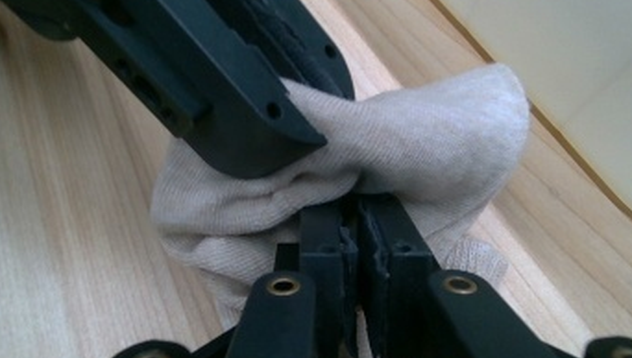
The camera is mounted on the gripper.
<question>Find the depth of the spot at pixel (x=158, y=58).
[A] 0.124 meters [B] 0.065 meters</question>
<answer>B</answer>
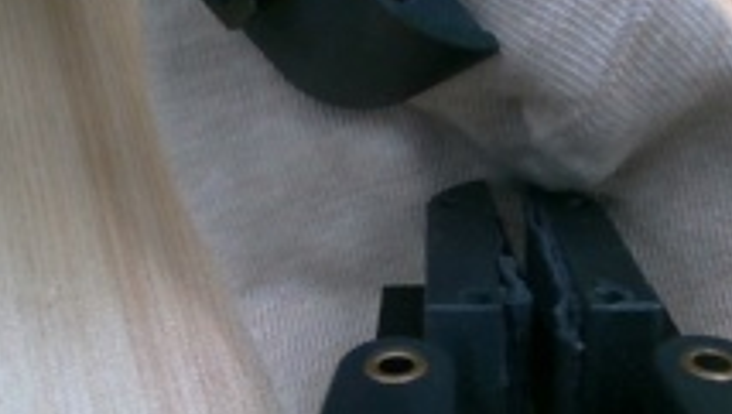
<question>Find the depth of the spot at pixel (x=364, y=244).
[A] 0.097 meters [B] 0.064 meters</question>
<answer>A</answer>
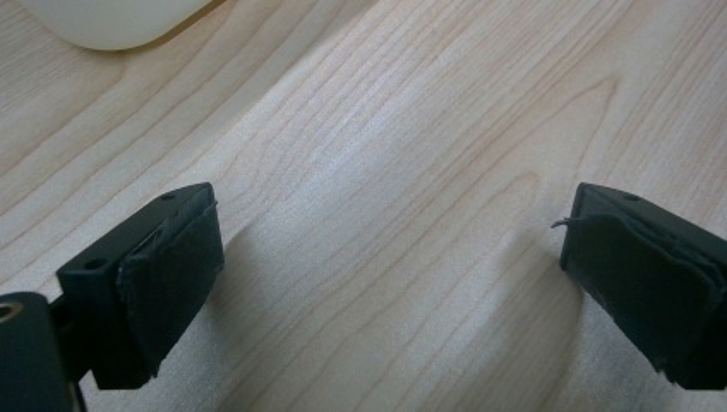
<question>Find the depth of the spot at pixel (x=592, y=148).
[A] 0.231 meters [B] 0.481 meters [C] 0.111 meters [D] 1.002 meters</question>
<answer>C</answer>
